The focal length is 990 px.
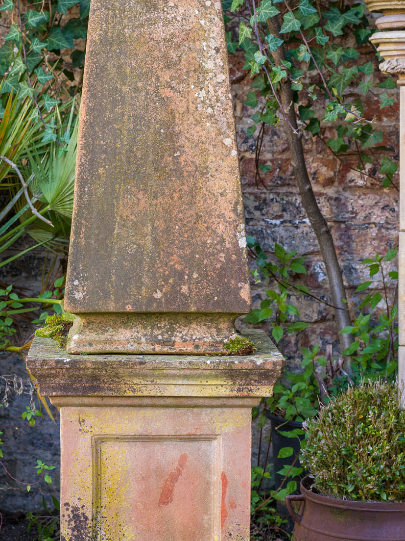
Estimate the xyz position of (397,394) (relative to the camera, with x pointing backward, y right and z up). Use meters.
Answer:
(-3.40, 0.65, -0.41)

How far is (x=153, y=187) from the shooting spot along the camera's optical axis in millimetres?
2381

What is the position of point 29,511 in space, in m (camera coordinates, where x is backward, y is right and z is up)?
(-4.45, -0.78, -1.08)

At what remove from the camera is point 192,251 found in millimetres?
2395

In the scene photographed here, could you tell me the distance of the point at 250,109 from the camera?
4.49 m

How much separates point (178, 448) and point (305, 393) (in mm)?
1737

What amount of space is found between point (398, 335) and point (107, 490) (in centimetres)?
188

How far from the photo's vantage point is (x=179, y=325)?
2.43 m

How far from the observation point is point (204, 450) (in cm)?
249

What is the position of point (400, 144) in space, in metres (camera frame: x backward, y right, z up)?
(-3.78, 0.74, 0.48)

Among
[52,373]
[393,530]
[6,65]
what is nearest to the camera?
[52,373]

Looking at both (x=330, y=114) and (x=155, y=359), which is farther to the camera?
(x=330, y=114)

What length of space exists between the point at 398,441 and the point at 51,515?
186 cm

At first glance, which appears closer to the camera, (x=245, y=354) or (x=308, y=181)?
(x=245, y=354)

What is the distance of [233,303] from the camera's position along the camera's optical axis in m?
2.41

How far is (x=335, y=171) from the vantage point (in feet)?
15.0

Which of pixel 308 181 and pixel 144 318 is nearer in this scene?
pixel 144 318

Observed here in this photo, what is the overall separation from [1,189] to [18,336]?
0.72 metres

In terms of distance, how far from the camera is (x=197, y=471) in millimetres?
2491

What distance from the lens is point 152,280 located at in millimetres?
2386

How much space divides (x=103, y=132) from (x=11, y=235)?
5.11 ft

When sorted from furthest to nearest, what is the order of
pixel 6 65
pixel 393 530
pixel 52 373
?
pixel 6 65 → pixel 393 530 → pixel 52 373

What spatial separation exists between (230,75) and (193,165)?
6.97 feet
